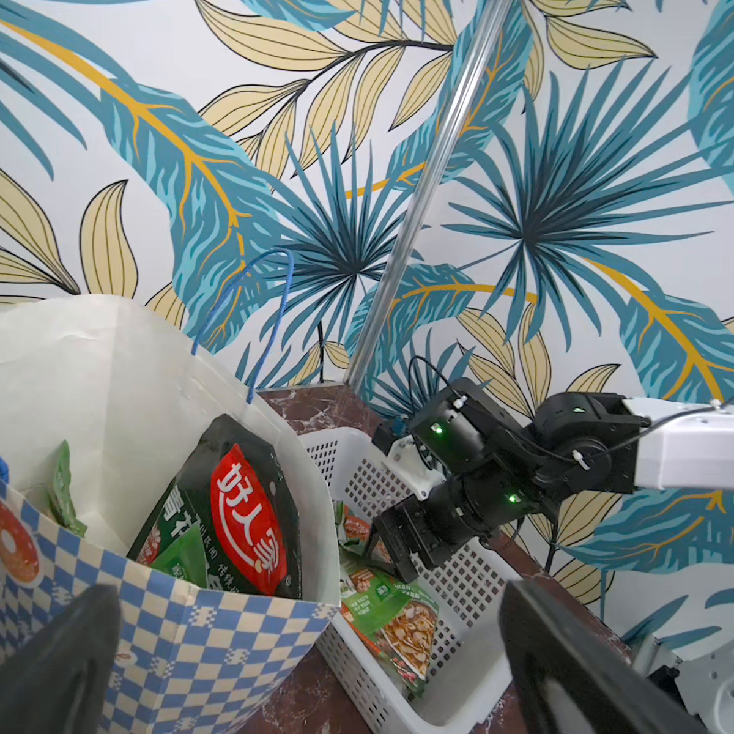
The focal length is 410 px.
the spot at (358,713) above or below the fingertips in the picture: below
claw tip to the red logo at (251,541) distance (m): 0.224
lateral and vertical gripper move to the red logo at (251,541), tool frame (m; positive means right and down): (-0.043, 0.158)
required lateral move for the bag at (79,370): left
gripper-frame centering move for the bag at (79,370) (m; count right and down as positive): (-0.227, 0.100)
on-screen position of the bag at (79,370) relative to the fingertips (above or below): above
